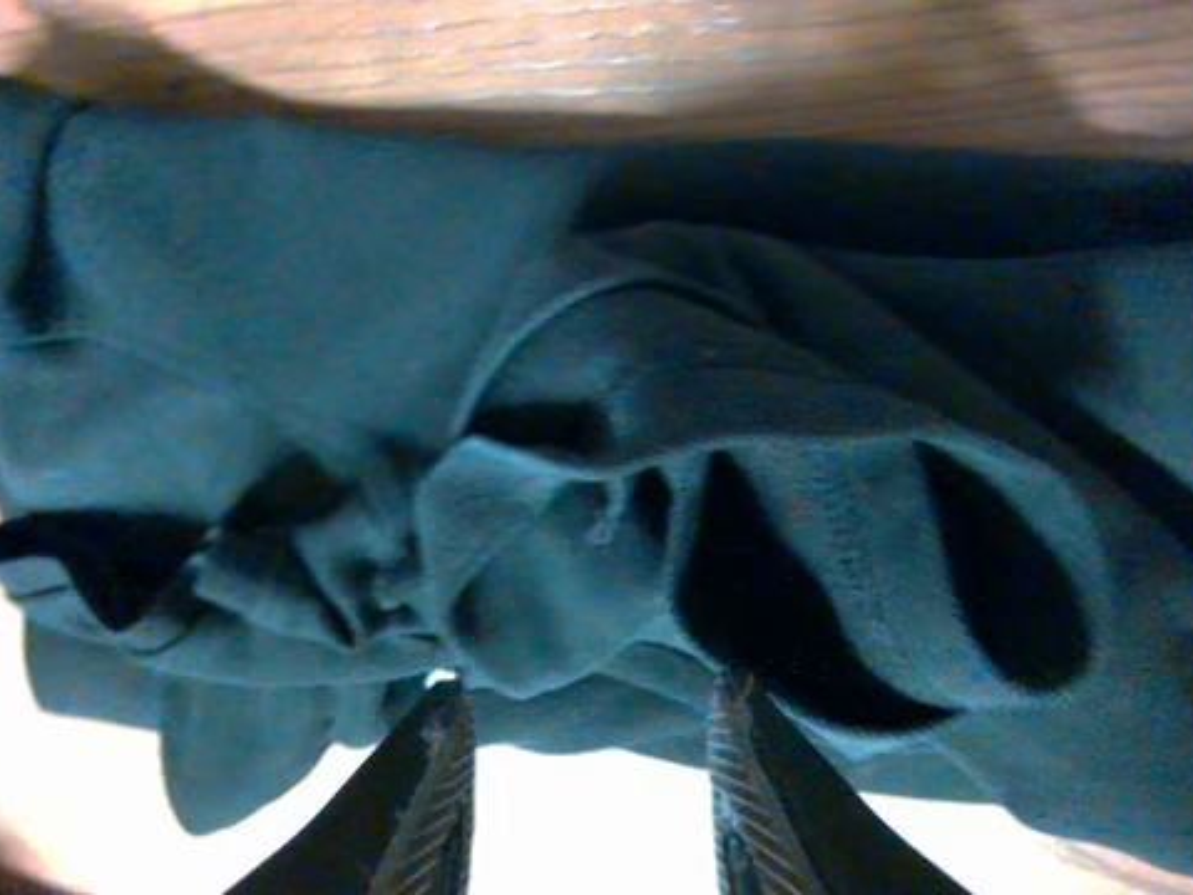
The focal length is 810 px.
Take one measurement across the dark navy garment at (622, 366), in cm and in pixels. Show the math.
Real size ≈ 15.3 cm
Endpoints: (595, 748), (638, 147)
Apparent size = √((638 - 595)² + (748 - 147)²) = 603 px
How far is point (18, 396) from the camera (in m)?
0.21
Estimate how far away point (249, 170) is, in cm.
19.1
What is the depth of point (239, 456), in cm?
21.0
